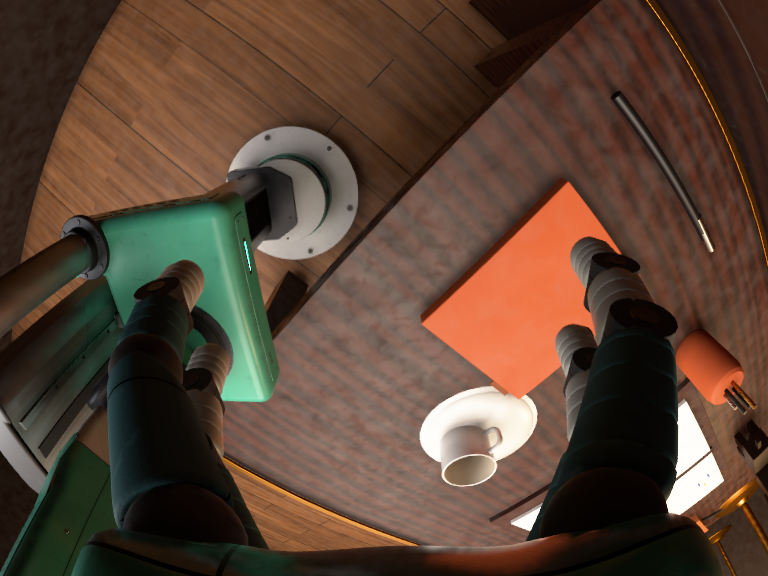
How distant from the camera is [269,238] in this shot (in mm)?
1211

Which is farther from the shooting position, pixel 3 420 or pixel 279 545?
pixel 279 545

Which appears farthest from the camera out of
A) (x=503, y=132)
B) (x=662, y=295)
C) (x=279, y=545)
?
(x=279, y=545)

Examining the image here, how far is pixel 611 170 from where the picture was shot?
1.690 ft

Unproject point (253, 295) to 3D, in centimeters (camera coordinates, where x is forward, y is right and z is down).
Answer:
(45.9, -16.4, 0.9)

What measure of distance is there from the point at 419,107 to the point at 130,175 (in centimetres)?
114.3

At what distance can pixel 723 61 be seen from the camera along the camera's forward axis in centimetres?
34.7

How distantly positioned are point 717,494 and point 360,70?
233.0 cm

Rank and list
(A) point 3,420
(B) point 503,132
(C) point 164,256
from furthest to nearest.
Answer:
1. (B) point 503,132
2. (C) point 164,256
3. (A) point 3,420

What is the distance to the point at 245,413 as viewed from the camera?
739mm

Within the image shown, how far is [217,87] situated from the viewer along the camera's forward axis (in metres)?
1.116

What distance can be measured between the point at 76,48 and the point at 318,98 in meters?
1.014

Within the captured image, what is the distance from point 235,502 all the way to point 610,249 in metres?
0.135

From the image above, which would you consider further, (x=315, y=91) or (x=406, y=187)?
(x=315, y=91)

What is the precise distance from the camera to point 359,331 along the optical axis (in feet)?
2.114

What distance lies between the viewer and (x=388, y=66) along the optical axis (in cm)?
110.6

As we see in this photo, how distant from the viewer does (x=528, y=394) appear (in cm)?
71.7

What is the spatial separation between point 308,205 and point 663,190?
984 millimetres

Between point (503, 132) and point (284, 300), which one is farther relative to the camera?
point (284, 300)

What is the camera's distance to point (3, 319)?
0.234m

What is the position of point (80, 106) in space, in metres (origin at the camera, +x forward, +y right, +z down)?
(1.090, -1.253, -0.749)

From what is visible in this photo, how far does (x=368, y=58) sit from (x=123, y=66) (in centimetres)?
95.2

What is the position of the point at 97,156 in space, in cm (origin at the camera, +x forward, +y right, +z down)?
(119.3, -118.2, -54.2)
